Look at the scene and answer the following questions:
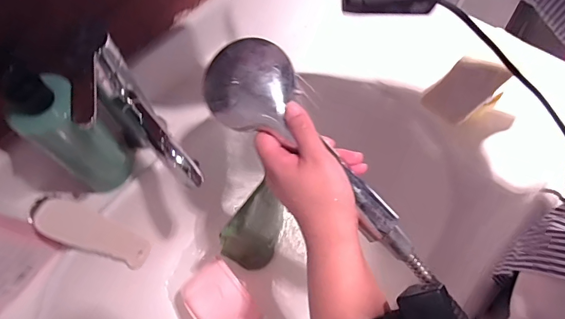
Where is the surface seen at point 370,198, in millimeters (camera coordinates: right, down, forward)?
(77, 34, 338)

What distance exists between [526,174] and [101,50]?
1.534ft

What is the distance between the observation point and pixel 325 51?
528 millimetres

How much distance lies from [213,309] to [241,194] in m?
0.188

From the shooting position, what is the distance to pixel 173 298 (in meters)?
0.530

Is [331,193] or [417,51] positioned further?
[417,51]

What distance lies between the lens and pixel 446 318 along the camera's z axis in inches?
10.51

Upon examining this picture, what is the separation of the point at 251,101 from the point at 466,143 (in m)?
0.297

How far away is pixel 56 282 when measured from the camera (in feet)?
1.452

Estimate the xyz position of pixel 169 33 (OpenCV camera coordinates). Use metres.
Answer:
(-0.146, -0.162, 0.489)

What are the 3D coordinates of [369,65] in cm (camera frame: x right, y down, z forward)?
(11.8, -12.9, 52.6)

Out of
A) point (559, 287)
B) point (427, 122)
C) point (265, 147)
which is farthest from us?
point (427, 122)

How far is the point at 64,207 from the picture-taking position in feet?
1.293

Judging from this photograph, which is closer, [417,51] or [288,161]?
[288,161]

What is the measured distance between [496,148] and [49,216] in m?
0.511

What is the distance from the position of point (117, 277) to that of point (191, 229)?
116 millimetres

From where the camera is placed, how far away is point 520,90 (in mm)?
487

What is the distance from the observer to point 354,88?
0.541 m

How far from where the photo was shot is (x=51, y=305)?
42.7 centimetres

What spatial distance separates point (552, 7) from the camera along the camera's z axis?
24.4cm

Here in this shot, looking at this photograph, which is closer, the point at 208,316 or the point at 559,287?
the point at 559,287

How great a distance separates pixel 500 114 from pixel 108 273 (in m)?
0.540

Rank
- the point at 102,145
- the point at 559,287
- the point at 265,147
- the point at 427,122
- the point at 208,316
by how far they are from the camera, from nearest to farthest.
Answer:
the point at 559,287
the point at 265,147
the point at 102,145
the point at 208,316
the point at 427,122
